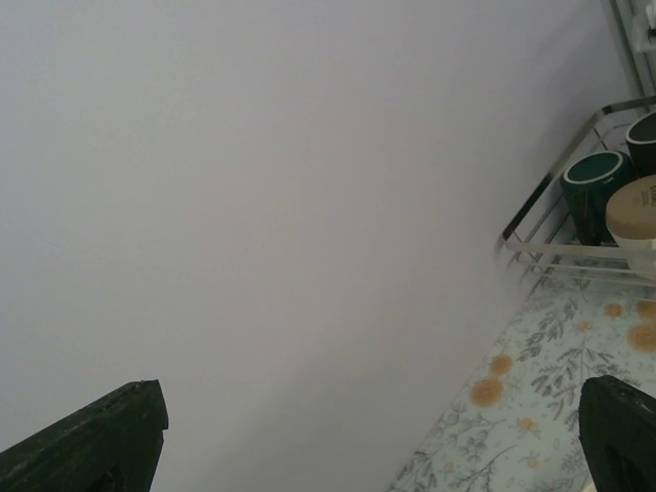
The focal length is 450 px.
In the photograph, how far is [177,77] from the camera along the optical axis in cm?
34.3

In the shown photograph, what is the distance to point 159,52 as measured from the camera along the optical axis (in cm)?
33.5

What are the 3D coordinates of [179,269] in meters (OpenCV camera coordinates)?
(-0.116, 0.018, 0.357)

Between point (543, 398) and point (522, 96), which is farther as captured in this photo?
point (522, 96)

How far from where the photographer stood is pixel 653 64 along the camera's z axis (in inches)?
25.10

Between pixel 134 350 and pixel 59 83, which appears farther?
pixel 134 350

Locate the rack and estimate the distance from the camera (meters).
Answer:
[549,220], 0.587 meters

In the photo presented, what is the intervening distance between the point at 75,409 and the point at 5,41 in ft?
0.823

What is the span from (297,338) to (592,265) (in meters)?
0.399

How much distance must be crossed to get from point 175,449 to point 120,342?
0.102 meters

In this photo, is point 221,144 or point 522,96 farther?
point 522,96

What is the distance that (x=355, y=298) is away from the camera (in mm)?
442

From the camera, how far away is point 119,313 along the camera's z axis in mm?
340

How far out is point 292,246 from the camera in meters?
0.403

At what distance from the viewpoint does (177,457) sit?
371 millimetres

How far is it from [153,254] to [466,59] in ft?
1.268

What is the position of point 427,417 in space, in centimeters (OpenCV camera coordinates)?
(11.7, 19.9, 50.7)

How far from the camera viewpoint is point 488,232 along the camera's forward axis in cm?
53.0
